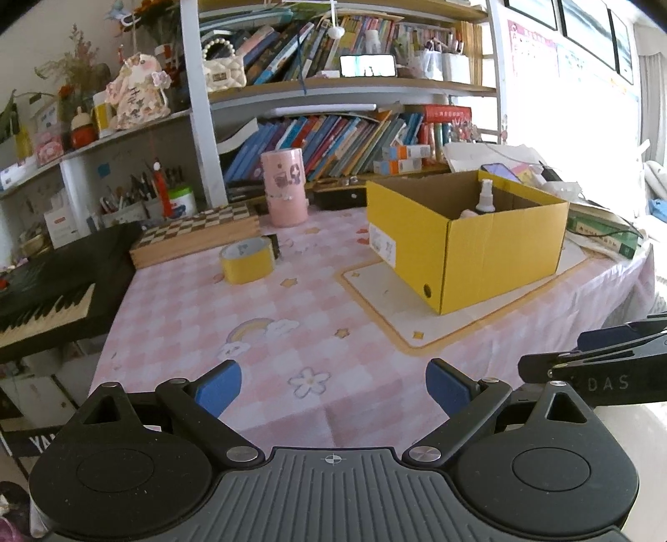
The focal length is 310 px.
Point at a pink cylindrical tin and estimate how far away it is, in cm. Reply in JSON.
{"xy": [285, 187], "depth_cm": 61.8}
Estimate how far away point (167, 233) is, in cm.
59.1
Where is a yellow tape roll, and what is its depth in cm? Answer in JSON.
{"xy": [246, 260], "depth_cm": 45.3}
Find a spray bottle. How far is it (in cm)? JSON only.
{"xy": [486, 198], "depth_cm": 44.1}
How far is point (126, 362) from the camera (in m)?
0.325
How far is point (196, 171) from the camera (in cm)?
87.6
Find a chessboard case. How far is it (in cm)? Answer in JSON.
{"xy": [195, 235], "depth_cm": 58.2}
